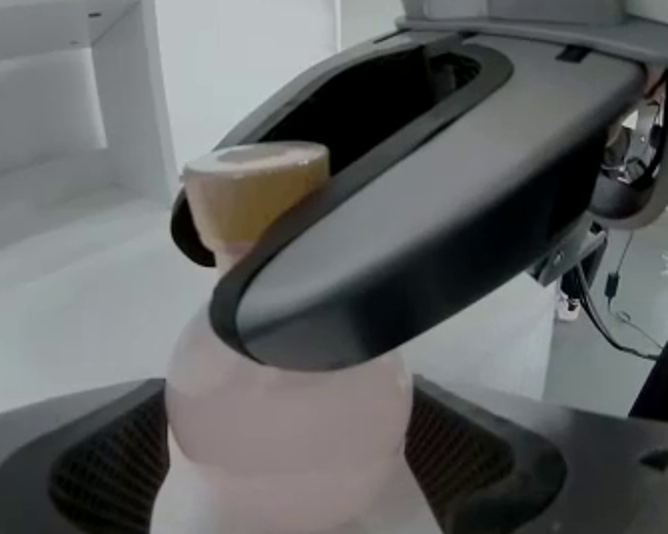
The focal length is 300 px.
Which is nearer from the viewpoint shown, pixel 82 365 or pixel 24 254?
pixel 82 365

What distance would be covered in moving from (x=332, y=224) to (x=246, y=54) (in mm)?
713

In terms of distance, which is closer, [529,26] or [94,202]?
[529,26]

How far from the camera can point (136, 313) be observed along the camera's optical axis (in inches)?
7.57

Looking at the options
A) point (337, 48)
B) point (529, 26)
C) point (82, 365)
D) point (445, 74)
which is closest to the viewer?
point (529, 26)

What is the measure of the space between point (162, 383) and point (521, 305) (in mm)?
295

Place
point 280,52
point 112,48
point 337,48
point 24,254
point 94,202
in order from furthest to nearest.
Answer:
point 337,48 → point 280,52 → point 94,202 → point 112,48 → point 24,254

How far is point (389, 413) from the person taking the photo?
0.235 feet

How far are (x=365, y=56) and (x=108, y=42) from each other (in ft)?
1.304

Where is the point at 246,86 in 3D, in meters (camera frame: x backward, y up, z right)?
(-0.586, 0.407, -0.188)

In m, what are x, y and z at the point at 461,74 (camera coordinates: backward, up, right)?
(-0.072, 0.051, 0.037)

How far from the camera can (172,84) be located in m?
0.453

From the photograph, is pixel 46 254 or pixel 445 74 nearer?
pixel 445 74

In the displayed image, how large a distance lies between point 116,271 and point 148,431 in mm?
220

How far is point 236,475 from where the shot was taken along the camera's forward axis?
0.216 feet

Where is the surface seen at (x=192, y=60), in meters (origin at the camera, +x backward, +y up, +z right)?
(-0.464, 0.403, -0.265)

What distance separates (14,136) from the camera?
271 mm

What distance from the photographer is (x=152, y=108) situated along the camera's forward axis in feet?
0.833

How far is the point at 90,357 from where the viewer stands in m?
0.155

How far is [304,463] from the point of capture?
0.216 ft

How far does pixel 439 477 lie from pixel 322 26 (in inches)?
37.77

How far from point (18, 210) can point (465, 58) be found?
54.5cm

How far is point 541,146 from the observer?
1.49 inches
